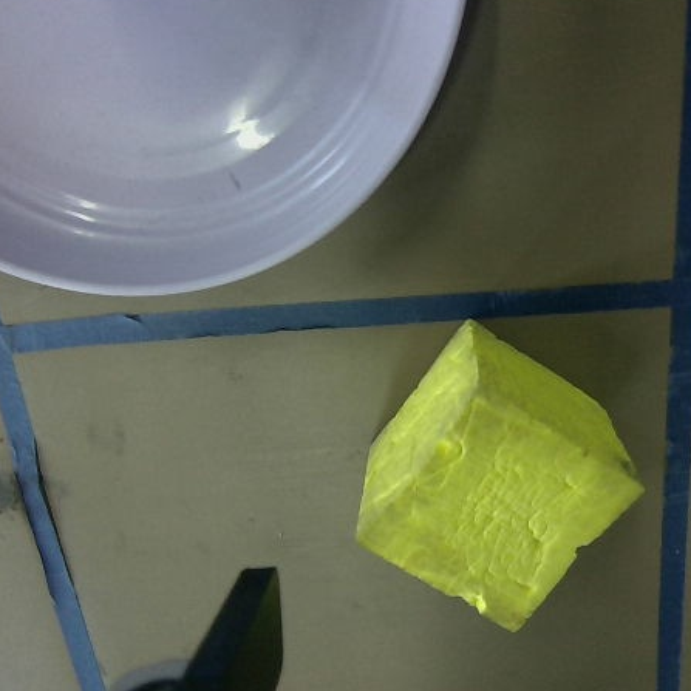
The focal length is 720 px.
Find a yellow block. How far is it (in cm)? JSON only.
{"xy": [495, 493], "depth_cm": 20.1}
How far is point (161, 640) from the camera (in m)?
0.29
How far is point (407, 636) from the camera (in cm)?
28.9
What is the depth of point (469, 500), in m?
0.20
